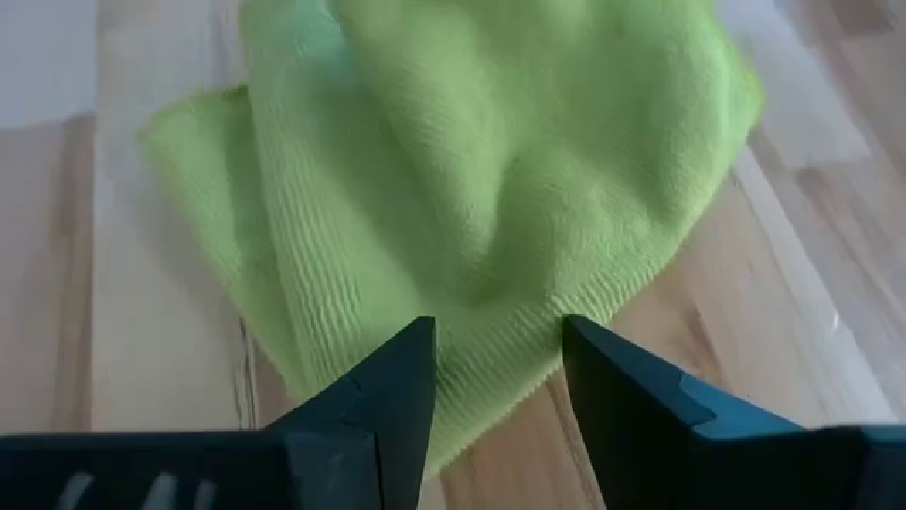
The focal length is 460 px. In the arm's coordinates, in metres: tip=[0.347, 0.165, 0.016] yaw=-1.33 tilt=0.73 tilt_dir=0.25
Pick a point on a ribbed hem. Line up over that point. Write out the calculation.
Ribbed hem: pixel (493, 363)
Spot straight below the gripper: (501, 338)
Error right in the image ≈ -0.001 m
Error up in the image ≈ -0.006 m
Image right, in the arm's axes = (cos(yaw), sin(yaw)) = (cos(-1.33), sin(-1.33)) = (0.238, -0.971)
Image up, in the arm's axes = (-sin(yaw), cos(yaw)) = (0.971, 0.238)
Move = error right × image right + error up × image up = -0.001 × (0.238, -0.971) + (-0.006) × (0.971, 0.238) = (-0.006, 0.000) m
New position = tip + move = (0.347, 0.165) + (-0.006, 0.000) = (0.341, 0.165) m
Distance to move = √((-0.006)² + 0.000²) = 0.006 m
Lined up already (within 0.02 m)? 0.006 < 0.02, so yes
